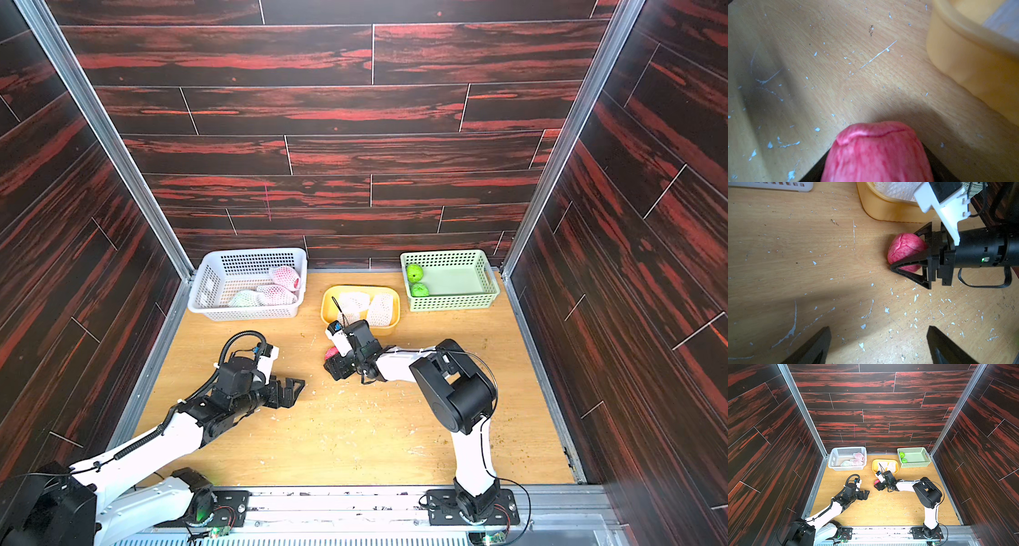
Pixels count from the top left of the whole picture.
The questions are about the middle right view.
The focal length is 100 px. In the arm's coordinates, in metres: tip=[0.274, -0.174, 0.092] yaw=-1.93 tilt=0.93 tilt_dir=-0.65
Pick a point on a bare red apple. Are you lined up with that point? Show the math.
Bare red apple: pixel (904, 247)
Going straight down, the gripper lands at: (858, 327)
Gap right in the image ~ 0.060 m
Gap up in the image ~ 0.119 m
Image right, in the arm's axes = (cos(yaw), sin(yaw)) = (cos(-1.93), sin(-1.93)) = (-0.352, -0.936)
Image up, in the arm's axes = (-sin(yaw), cos(yaw)) = (0.936, -0.352)
Move = gap right * image right + gap up * image up = 0.060 * (-0.352, -0.936) + 0.119 * (0.936, -0.352) = (0.090, -0.098) m
New position = tip + move = (0.274, -0.174) + (0.090, -0.098) = (0.364, -0.272) m
Length of the move = sqrt(0.090**2 + (-0.098)**2) = 0.133 m
Lined up (within 0.02 m)? 0.133 >= 0.02, so no
